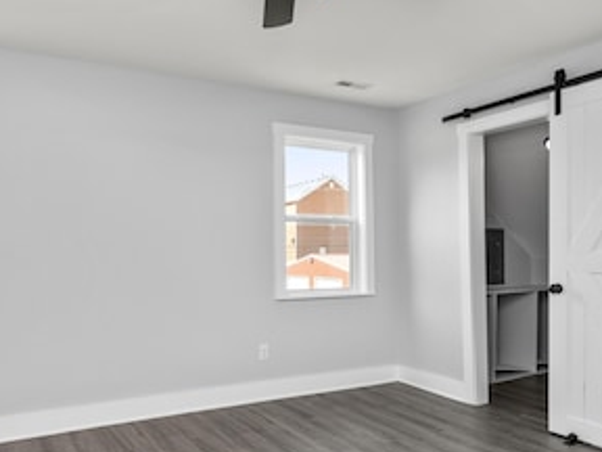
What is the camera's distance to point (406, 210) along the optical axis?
17.7ft

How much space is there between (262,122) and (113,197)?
142cm

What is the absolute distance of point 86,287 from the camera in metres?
3.95

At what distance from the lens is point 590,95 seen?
3.77 metres

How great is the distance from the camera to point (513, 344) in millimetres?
5943

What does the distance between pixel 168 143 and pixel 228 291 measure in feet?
4.19

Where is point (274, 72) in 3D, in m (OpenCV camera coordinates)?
(-0.21, -1.16, 4.34)

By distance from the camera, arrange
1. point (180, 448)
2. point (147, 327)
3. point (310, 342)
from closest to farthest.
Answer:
point (180, 448) < point (147, 327) < point (310, 342)

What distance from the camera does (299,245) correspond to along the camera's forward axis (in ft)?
16.5

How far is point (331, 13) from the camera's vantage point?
3295 millimetres

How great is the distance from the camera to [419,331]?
521 centimetres

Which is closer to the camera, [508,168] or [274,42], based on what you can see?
[274,42]

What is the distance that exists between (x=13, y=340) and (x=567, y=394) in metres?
3.79

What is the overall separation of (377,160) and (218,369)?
2.46 metres

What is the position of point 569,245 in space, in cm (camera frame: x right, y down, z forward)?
(181, 15, 384)

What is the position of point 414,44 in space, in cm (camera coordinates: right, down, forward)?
(75, -119, 382)

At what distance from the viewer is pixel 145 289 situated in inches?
165

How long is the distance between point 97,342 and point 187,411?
900 millimetres

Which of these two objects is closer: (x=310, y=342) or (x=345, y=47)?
(x=345, y=47)

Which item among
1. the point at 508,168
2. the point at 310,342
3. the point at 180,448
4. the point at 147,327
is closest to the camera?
the point at 180,448

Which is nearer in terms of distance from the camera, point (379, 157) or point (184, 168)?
point (184, 168)

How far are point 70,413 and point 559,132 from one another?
3929mm

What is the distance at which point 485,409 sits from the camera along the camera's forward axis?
4493 mm
